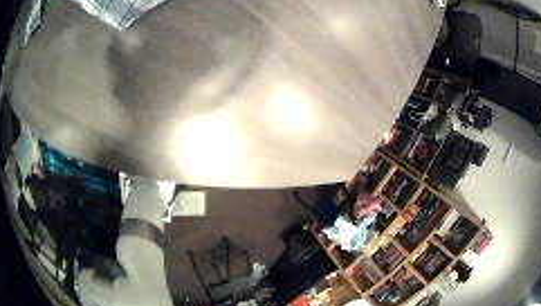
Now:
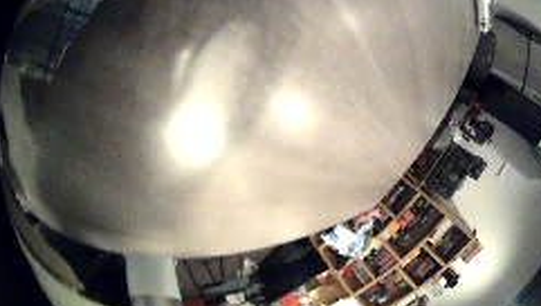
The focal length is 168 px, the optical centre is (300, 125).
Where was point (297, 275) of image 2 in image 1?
[306, 277]
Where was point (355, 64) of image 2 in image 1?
[264, 33]
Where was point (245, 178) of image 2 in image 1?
[206, 102]
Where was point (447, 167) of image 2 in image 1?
[449, 157]
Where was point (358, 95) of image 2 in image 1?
[273, 52]
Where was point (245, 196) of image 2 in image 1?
[207, 118]
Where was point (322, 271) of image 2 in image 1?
[330, 271]
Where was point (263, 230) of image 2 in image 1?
[227, 161]
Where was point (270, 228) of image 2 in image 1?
[232, 160]
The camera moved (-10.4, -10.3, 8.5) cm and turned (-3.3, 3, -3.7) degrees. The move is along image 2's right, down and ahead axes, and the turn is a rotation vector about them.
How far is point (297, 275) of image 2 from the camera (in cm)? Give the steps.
Same point in image 1: (306, 277)
Lens distortion: too large to triangulate
Depth ≈ 183.6 cm
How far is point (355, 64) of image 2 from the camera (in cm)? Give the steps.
Same point in image 1: (264, 33)
Lens distortion: too large to triangulate
Depth ≈ 13.7 cm
